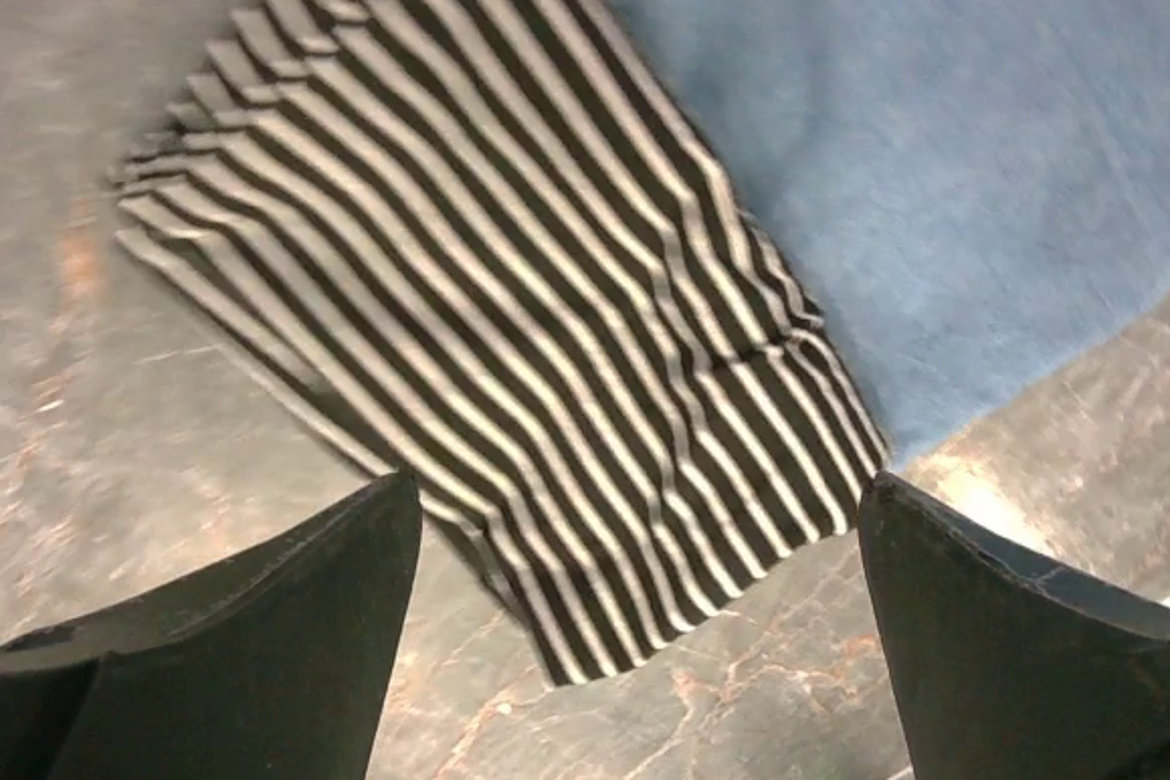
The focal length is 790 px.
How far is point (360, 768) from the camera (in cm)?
11.9
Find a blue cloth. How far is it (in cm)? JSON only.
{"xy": [995, 134], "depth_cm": 21.6}
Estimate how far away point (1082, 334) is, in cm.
24.6
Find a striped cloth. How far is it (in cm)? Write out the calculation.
Position in the image: (425, 186)
Endpoints: (247, 4), (790, 550)
Apparent size = √((790 − 247)² + (550 − 4)²) = 770 px
Physical size ≈ 19.6 cm
Distance from the camera = focal length × physical size / apparent size = 790 × 19.6 / 770 = 20.1 cm
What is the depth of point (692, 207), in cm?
20.1
